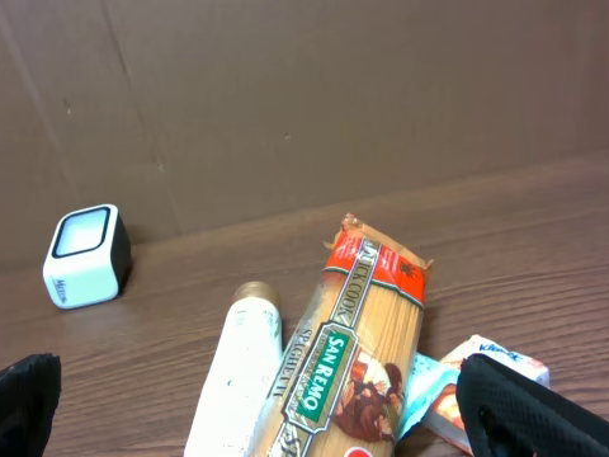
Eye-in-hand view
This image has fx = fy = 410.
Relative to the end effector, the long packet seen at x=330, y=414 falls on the right.
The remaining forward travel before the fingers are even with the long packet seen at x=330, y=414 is 9.3 centimetres.
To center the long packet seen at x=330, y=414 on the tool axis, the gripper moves 4.1 centimetres right and 11.9 centimetres down.
